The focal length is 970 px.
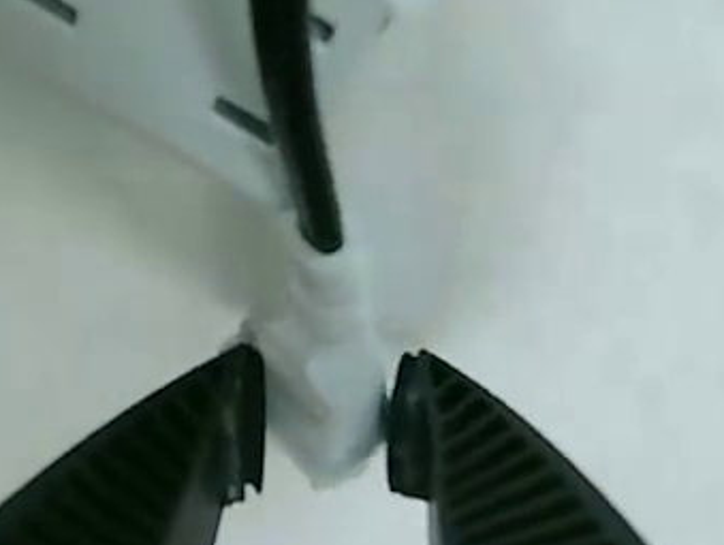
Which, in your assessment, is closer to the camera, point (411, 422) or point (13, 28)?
point (13, 28)

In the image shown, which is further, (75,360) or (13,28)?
(75,360)

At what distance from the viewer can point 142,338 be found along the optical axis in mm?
143

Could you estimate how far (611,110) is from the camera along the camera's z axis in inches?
4.24

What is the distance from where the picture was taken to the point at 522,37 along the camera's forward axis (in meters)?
0.104

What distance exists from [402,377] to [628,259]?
0.031m

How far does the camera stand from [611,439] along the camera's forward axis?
0.439 feet

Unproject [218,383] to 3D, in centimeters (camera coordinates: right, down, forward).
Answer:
(-1.8, 1.4, 12.1)

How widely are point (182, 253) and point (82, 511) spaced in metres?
0.045

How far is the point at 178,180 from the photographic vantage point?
0.413ft

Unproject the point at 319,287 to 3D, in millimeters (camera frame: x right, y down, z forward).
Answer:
(-5, 2, 119)

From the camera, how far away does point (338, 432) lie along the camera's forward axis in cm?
12.8

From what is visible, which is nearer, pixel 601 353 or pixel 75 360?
pixel 601 353

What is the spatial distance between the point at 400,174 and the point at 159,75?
34 millimetres

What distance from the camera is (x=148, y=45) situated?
0.093m

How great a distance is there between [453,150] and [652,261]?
0.027 m

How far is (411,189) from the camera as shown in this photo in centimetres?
11.7
